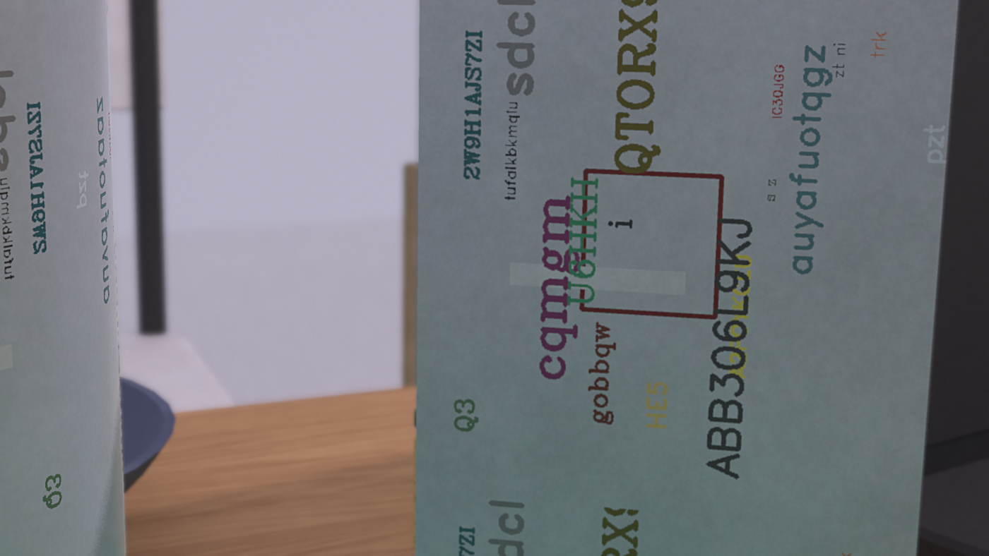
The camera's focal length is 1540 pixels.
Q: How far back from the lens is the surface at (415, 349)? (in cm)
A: About 208.1 centimetres from the camera.
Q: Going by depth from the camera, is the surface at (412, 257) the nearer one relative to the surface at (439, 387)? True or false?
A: false
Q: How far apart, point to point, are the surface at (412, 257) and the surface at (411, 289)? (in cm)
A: Roughly 4.6 centimetres in a straight line.
